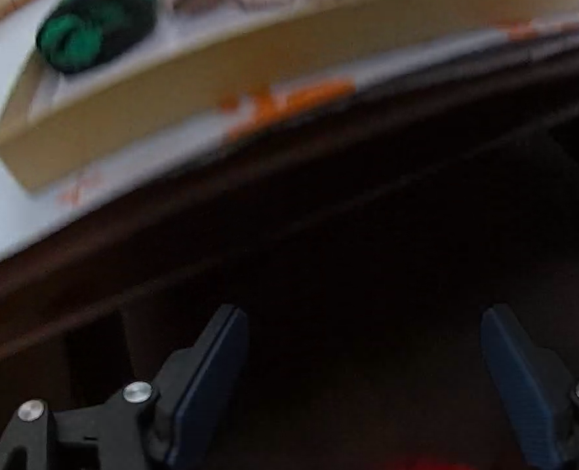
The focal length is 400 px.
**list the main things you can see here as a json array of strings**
["gripper fingers", "pale wooden tray or box edge", "dark green rolled-up item", "white surface with orange markings", "dark brown wooden furniture"]

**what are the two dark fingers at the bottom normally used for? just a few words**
gripping and picking things up

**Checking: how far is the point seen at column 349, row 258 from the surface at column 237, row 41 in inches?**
7.2 in.

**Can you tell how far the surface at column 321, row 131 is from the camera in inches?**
5.2 in.

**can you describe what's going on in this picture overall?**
the camera is looking past an open two-fingered gripper at the dark brown front of some furniture. above it is a white surface with orange markings, and a pale wooden tray or box sits on that with a dark green bundle inside. the shot is tilted and a bit blurry, and nothing is being held.

